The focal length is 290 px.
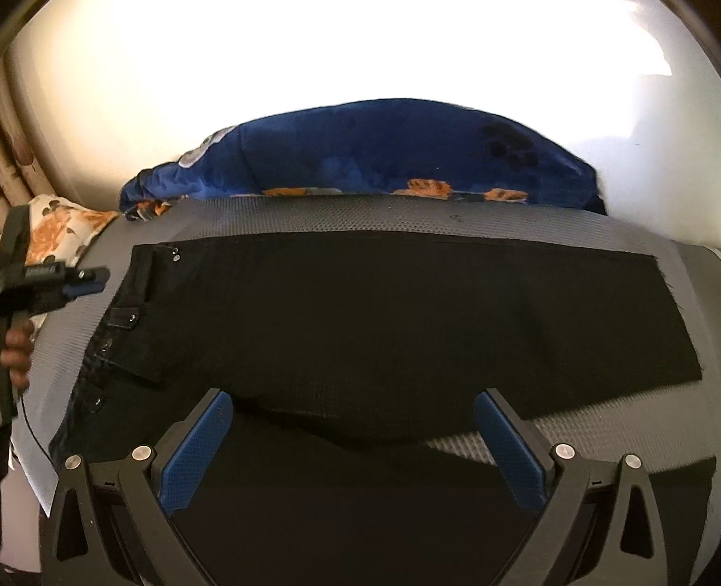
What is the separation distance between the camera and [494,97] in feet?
0.934

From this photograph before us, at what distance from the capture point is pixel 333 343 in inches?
9.27

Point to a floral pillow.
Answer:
[59, 227]

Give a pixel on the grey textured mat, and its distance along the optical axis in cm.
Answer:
(589,424), 16.6 cm

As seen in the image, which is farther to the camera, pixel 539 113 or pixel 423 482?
pixel 539 113

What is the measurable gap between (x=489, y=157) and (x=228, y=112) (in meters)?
0.396

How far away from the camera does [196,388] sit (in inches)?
8.41

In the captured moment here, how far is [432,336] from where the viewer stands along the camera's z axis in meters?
0.233

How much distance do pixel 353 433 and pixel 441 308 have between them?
129 millimetres

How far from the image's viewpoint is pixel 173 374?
0.732ft

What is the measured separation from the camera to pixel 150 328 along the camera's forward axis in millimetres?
259

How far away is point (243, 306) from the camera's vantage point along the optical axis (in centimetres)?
26.8

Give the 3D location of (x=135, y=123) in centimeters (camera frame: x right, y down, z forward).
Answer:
(-46.2, -36.2, 38.6)

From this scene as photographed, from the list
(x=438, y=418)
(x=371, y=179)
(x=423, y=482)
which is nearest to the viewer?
(x=423, y=482)

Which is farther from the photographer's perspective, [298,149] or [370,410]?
[298,149]

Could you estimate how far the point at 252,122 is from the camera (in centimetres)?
33.6

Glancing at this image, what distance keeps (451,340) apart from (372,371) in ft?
0.232

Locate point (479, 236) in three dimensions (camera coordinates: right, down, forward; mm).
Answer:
(137, -66, 309)

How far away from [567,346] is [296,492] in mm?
253
